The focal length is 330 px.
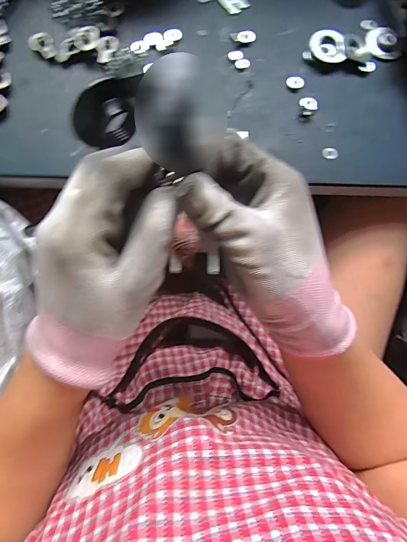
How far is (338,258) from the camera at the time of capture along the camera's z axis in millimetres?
409

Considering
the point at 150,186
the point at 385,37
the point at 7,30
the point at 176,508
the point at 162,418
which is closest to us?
the point at 150,186

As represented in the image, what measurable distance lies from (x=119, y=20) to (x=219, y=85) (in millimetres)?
125

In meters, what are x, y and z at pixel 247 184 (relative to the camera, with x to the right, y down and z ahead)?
(0.025, -0.051, 0.190)

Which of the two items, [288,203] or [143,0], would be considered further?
[143,0]

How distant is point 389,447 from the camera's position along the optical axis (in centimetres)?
27.6

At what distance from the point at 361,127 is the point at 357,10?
146 mm

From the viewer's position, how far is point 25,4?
0.311 meters

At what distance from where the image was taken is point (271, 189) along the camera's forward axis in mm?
189

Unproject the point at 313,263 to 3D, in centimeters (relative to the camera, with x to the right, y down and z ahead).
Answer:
(6.2, -0.5, 19.2)

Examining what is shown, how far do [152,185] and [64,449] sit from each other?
0.672 ft

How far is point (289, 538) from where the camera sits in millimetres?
179

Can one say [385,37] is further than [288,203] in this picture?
Yes

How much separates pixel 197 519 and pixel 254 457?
0.049 metres

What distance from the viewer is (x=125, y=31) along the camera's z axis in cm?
32.3

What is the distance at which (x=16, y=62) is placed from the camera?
11.94 inches

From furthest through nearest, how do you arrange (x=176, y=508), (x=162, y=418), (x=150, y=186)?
(x=162, y=418) → (x=176, y=508) → (x=150, y=186)

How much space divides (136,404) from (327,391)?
0.183 meters

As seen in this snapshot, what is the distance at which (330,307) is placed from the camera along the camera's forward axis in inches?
8.09

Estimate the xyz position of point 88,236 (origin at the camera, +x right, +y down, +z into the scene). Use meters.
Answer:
(-0.056, -0.017, 0.158)

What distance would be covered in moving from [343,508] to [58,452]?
7.34 inches

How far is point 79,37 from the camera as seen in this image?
304 millimetres
